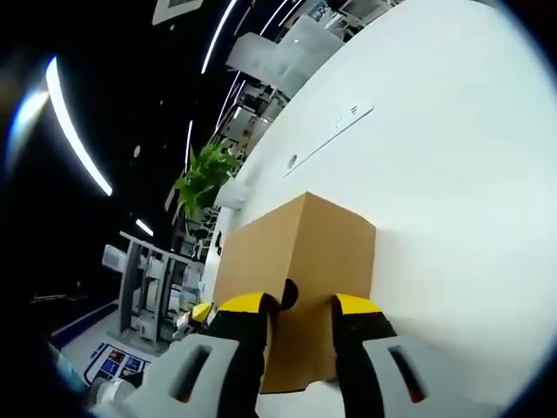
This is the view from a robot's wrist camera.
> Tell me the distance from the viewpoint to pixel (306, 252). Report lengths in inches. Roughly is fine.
4in or so.
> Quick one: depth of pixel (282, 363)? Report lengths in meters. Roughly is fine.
The camera is 0.09m from pixel (282, 363).
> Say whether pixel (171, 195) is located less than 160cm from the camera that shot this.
Nope.
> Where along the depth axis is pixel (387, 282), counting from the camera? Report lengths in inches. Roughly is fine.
Roughly 5in from the viewpoint.
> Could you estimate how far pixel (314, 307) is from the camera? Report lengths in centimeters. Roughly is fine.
About 11cm.
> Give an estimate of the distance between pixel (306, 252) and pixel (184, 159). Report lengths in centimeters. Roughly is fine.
Somewhere around 536cm.
